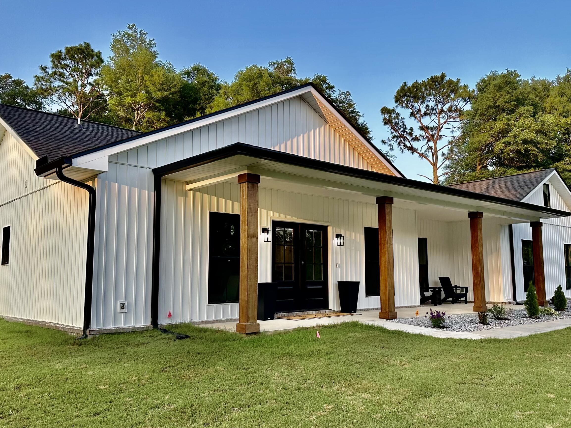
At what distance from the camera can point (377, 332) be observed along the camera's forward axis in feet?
23.9

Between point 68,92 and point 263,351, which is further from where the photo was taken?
point 68,92

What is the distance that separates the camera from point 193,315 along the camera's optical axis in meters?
8.17

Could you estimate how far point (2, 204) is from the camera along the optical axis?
451 inches

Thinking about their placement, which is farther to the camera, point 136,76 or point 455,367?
point 136,76

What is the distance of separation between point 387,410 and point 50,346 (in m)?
4.65

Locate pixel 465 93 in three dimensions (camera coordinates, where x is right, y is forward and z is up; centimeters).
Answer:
(1227, 3028, 820)

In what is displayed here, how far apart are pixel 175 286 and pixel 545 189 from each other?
13.3 metres

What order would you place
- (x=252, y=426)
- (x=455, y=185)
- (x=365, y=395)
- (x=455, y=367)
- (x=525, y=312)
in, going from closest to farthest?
(x=252, y=426) → (x=365, y=395) → (x=455, y=367) → (x=525, y=312) → (x=455, y=185)

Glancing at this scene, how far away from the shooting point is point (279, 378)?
4654 millimetres

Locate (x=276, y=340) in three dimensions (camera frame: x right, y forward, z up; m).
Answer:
(-0.12, 6.39, -1.78)

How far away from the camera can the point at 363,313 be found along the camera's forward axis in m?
10.2

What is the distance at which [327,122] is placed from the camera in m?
11.3

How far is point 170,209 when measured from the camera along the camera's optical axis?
8.06 meters

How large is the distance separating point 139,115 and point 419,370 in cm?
2581

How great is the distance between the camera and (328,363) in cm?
524

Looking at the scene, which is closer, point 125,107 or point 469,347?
point 469,347

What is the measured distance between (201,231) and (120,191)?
1.60 m

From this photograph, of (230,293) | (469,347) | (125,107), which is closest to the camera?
(469,347)

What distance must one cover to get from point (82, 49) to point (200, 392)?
30.8m

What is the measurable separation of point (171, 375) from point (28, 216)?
6.73 m

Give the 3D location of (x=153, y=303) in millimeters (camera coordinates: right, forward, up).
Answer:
(-2133, 7579, -1470)

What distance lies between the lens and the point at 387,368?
5.04 m
